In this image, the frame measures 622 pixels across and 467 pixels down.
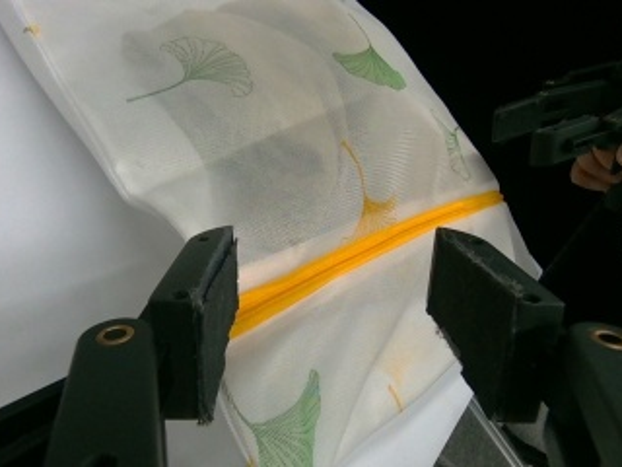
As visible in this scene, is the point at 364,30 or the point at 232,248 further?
the point at 364,30

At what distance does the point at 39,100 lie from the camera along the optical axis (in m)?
0.206

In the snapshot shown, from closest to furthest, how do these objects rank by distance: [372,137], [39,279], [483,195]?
1. [39,279]
2. [372,137]
3. [483,195]

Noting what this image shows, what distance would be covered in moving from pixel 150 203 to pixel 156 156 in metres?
0.023

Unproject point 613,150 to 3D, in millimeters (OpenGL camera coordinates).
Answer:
(218, 60, -310)

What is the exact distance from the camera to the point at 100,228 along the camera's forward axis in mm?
185

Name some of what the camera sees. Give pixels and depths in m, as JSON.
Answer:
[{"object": "zipper", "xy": [352, 257], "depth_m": 0.198}]

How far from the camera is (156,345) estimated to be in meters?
0.072

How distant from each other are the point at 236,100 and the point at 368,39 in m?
0.096

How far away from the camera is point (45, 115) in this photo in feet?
0.664

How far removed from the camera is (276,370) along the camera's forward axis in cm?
16.5

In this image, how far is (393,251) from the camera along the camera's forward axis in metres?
0.217

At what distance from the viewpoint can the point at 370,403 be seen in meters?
0.203

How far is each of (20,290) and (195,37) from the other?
14.8 centimetres

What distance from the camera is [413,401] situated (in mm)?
229

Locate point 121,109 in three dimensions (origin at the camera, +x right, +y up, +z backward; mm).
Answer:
(-87, 57, -190)

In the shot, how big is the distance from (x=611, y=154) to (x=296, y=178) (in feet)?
0.846

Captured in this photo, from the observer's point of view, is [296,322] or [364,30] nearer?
[296,322]
